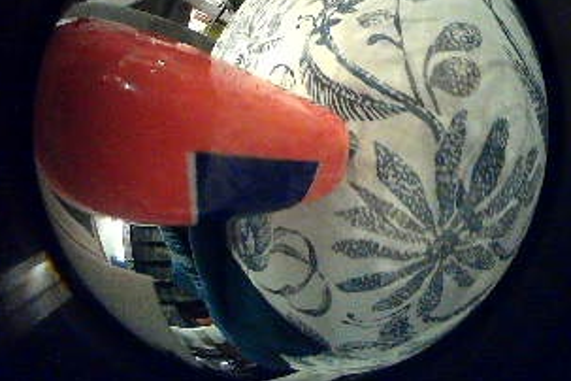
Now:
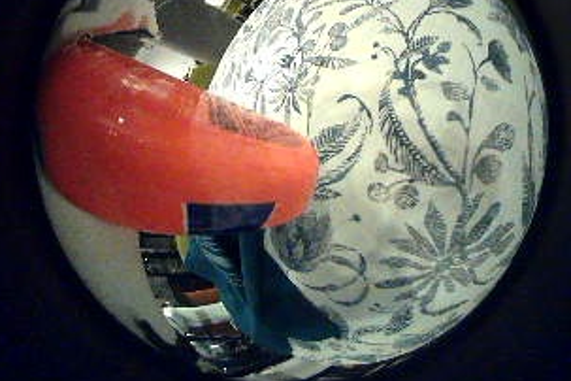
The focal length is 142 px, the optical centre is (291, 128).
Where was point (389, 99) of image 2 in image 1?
[308, 53]
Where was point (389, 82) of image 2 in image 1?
[308, 39]
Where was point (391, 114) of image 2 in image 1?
[309, 64]
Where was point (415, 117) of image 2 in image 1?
[333, 57]
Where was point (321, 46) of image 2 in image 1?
[262, 36]
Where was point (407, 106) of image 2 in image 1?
[325, 51]
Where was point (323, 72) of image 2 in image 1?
[261, 56]
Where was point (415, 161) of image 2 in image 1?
[340, 98]
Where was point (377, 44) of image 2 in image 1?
[301, 16]
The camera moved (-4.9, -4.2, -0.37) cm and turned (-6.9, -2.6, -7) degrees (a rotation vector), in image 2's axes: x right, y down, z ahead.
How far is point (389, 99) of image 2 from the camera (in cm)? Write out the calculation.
Match in image 1: (308, 53)
Lens distortion: too large to triangulate
Depth ~ 9.2 cm
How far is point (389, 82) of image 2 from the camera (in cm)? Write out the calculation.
Match in image 1: (308, 39)
Lens distortion: too large to triangulate
Depth ~ 9.3 cm
